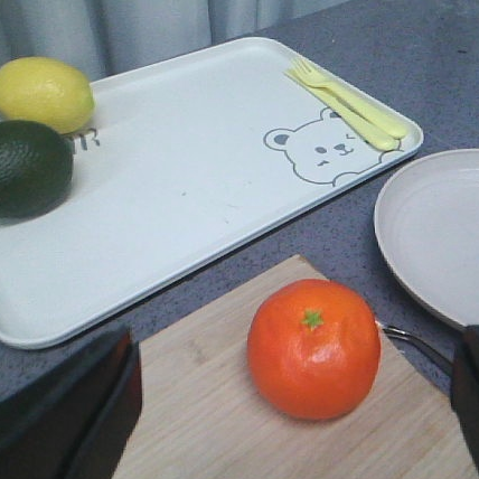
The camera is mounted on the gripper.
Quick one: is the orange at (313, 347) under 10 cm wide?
yes
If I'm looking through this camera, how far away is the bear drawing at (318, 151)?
48.9 cm
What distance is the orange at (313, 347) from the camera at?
26.5 cm
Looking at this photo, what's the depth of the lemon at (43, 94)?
44.3 cm
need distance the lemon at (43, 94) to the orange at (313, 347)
32.3 cm
